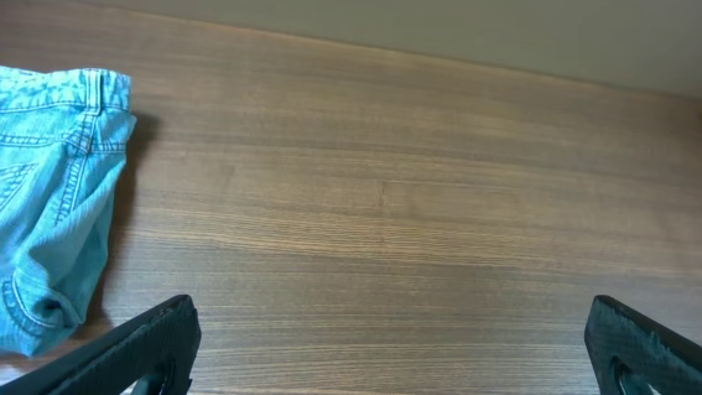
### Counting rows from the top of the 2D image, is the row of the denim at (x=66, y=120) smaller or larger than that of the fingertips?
smaller

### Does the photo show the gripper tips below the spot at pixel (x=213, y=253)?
yes

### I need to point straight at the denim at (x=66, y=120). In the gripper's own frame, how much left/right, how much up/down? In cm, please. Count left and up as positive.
[30.2, -4.4]

